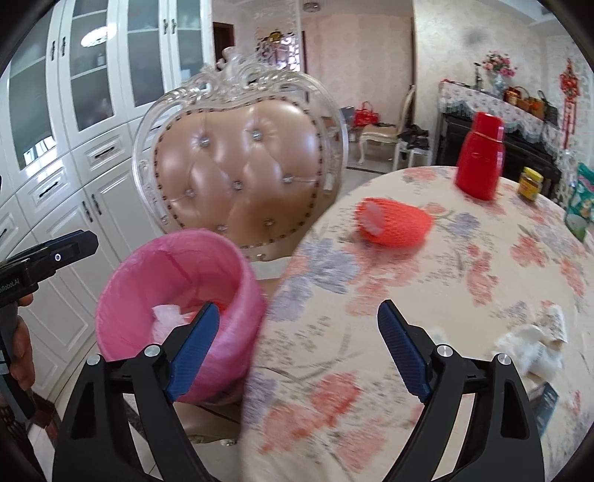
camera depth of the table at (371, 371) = 19.8 cm.
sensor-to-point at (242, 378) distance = 22.7 cm.
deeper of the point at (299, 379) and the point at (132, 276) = The point at (132, 276).
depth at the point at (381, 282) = 28.9 cm.
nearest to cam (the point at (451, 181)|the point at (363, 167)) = The point at (451, 181).
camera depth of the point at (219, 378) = 19.3 cm.
